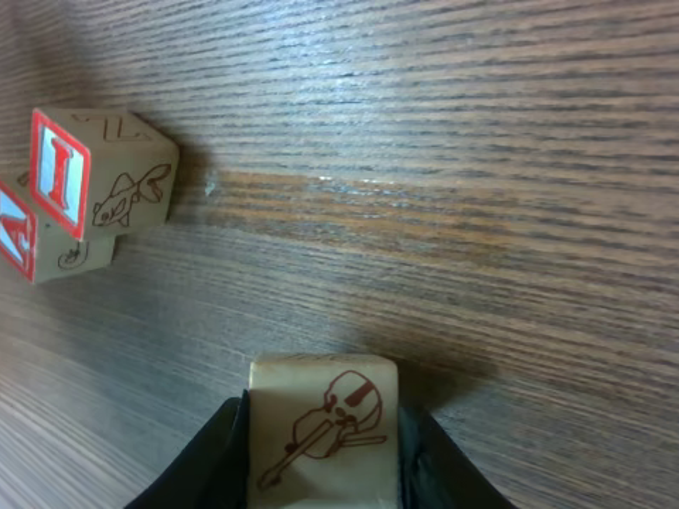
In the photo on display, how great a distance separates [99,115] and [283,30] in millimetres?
66

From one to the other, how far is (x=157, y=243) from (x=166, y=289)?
0.055 ft

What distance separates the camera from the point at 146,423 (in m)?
0.20

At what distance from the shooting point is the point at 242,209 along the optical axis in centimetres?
13.5

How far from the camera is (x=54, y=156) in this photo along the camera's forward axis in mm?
128

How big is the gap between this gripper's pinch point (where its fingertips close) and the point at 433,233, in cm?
4.8

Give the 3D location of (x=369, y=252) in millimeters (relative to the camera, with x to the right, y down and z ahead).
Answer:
(8, -1, 116)

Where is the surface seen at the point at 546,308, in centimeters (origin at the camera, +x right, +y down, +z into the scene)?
(4.3, 1.1, 9.7)

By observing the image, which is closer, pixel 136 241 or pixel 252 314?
pixel 252 314

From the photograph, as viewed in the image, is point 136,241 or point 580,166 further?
point 136,241

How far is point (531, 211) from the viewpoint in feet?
0.31

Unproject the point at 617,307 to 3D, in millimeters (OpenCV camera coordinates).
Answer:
(54, 10, 90)

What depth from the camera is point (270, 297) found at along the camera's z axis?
0.14m

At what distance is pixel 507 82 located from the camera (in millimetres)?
90

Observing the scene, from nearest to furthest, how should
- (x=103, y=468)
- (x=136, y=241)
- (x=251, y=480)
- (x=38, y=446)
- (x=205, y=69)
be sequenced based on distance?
1. (x=251, y=480)
2. (x=205, y=69)
3. (x=136, y=241)
4. (x=103, y=468)
5. (x=38, y=446)

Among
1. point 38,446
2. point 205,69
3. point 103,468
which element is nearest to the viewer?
point 205,69

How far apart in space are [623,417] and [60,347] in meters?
0.23

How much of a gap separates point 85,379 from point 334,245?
165mm

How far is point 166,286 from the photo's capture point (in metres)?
0.16

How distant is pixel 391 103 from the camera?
0.10 m

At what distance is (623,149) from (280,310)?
94mm

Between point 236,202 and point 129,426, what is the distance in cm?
13.2

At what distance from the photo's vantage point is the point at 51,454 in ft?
0.86

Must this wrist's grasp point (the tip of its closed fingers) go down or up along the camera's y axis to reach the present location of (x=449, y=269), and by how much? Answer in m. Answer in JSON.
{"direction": "up", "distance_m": 0.031}

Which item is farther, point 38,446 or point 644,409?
point 38,446

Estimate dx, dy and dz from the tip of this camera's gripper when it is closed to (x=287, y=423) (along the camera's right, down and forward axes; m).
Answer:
(-0.007, -0.002, -0.007)

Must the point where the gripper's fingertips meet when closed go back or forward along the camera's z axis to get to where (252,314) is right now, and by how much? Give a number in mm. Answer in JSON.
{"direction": "forward", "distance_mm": 49}
